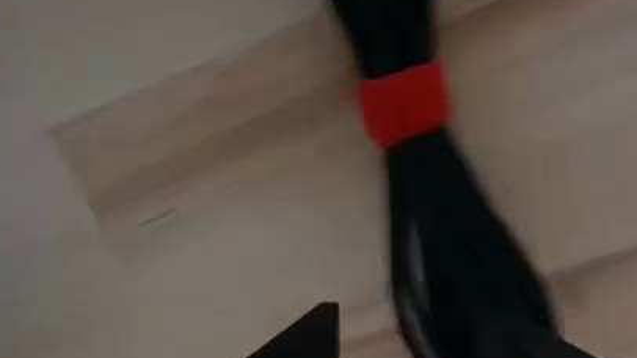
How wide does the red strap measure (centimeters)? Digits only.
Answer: 2.1
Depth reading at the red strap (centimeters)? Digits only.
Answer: 12.3
